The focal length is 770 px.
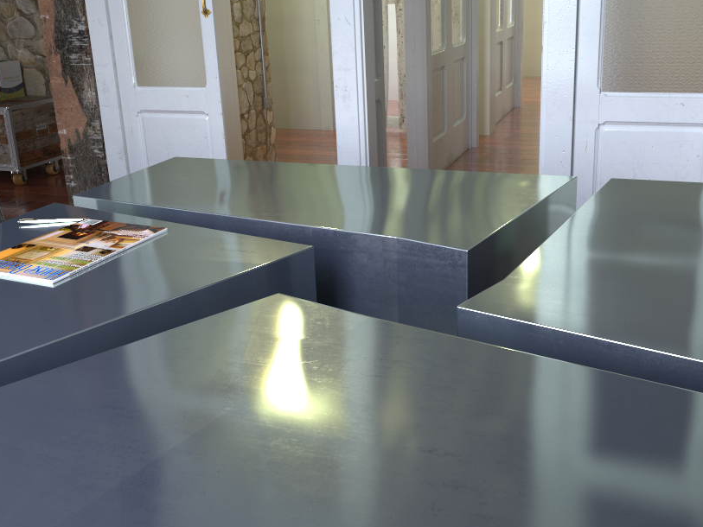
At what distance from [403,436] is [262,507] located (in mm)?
176

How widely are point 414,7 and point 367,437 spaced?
11.3 ft

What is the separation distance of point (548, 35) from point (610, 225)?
1332mm

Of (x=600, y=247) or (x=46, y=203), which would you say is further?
(x=46, y=203)

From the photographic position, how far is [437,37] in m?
5.58

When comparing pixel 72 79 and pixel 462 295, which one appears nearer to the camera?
pixel 462 295

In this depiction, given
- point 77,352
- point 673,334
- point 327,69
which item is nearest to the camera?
point 673,334

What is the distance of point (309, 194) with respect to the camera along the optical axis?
1794mm

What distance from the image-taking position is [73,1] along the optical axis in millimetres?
3293

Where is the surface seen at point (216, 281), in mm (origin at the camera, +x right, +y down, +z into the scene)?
(-227, 29, 1301)

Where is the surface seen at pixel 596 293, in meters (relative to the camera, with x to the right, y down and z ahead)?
(0.38, 0.05, 1.18)

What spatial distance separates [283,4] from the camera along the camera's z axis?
591cm

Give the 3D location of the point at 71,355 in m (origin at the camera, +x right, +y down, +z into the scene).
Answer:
(-0.41, 0.13, 1.14)

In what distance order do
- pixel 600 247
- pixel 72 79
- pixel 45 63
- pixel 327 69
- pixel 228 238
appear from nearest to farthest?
pixel 600 247, pixel 228 238, pixel 72 79, pixel 45 63, pixel 327 69

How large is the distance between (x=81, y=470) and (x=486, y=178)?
128 cm

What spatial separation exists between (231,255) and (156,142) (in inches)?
83.8

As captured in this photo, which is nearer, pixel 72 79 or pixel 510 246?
pixel 510 246

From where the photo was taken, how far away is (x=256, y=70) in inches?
185

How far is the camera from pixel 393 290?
1521 millimetres

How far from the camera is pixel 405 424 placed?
87cm

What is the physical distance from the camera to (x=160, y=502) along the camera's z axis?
0.76 m

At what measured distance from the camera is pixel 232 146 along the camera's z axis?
4.46 meters

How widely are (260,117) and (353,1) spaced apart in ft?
6.84
